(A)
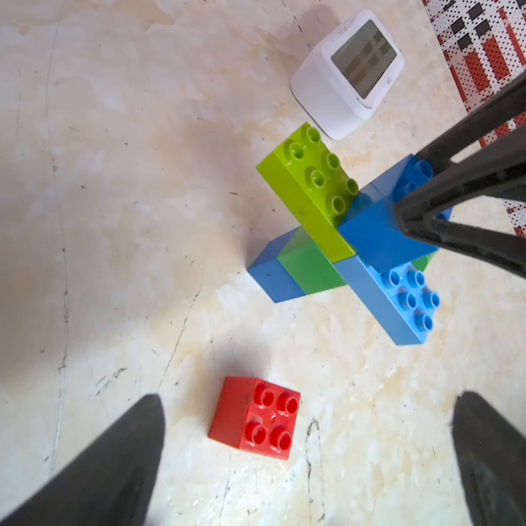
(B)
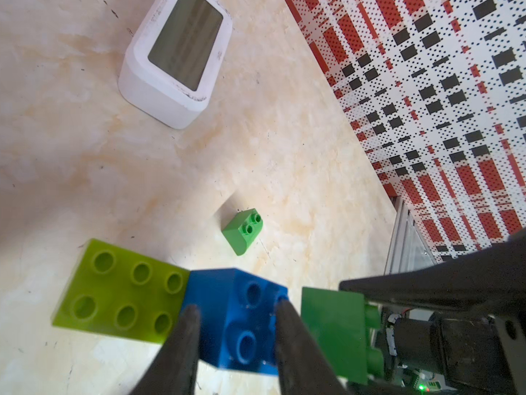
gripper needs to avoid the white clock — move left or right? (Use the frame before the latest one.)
Left.

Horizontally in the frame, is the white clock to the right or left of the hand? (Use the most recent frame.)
Left.

